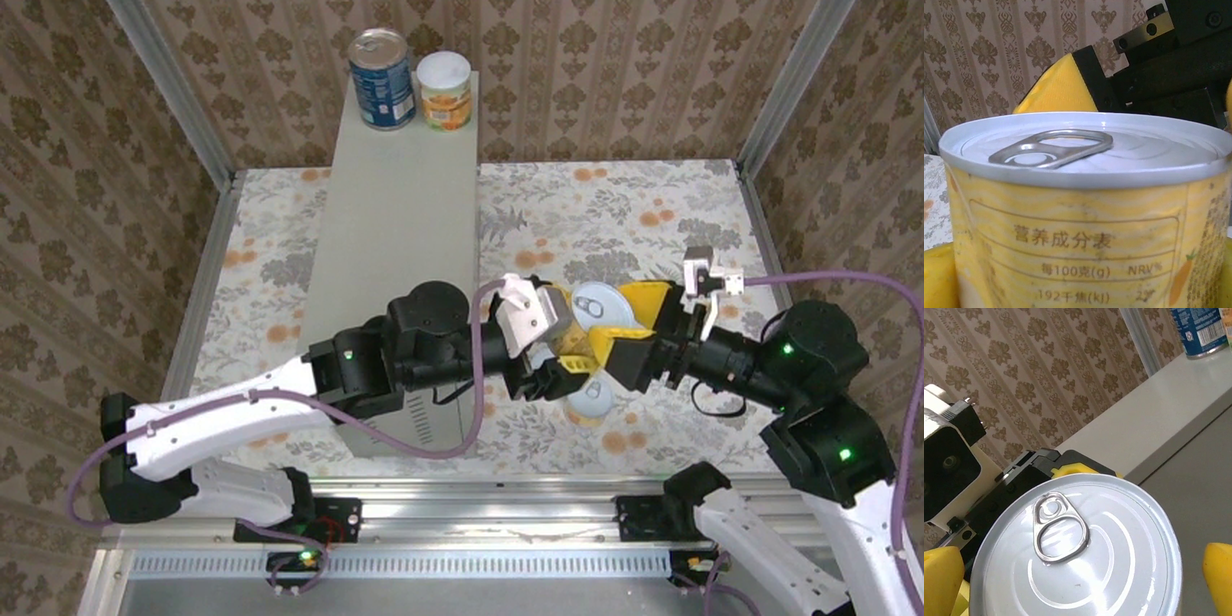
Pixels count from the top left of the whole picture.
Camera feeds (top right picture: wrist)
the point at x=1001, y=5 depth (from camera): 56.0cm
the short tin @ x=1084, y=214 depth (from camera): 4.4cm
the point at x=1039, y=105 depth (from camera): 12.8cm
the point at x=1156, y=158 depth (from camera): 6.7cm
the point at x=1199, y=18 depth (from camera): 11.2cm
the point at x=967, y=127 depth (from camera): 7.7cm
